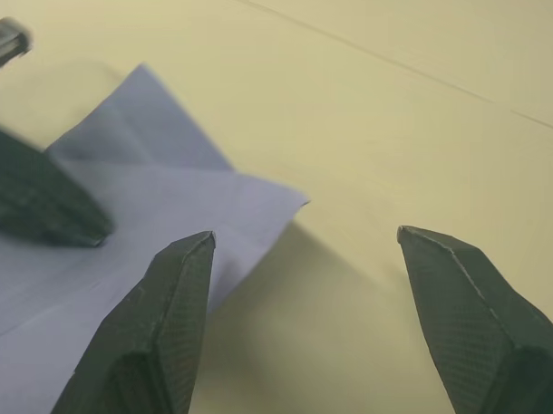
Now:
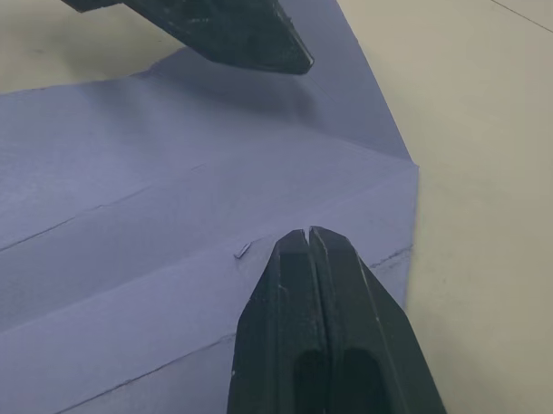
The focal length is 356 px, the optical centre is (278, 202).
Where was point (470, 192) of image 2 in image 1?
[298, 186]
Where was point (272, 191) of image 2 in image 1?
[143, 230]
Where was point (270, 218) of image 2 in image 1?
[142, 251]
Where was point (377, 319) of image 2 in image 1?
on the gripper
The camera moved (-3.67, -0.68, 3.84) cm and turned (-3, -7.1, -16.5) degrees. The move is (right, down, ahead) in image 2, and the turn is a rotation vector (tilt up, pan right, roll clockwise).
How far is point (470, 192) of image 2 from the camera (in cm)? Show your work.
Same point in image 1: (298, 186)
Lens distortion: small
Without the rotation = (298, 186) rotated by (3, 7.1, 16.5) degrees = (349, 180)
Disparity in x = 349 - 470 = -121 px
Pixels from centre = 349 - 278 = 71 px
Depth = (focal length × move right - pixels from centre × move ahead) / disparity = (356 × (-3.67) - 71 × 3.84) / (-121) = (-1306.52 - 272.64) / (-121) = -1579.16 / (-121) = 13.1 cm
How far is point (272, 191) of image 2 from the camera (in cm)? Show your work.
Same point in image 1: (143, 230)
Lens distortion: small
Without the rotation = (143, 230) rotated by (3, 7.1, 16.5) degrees = (191, 179)
Disparity in x = 191 - 272 = -81 px
Pixels from centre = 191 - 278 = -87 px
Depth = (focal length × move right - pixels from centre × move ahead) / disparity = (356 × (-3.67) - (-87) × 3.84) / (-81) = (-1306.52 - (-334.08)) / (-81) = -972.44 / (-81) = 12.0 cm
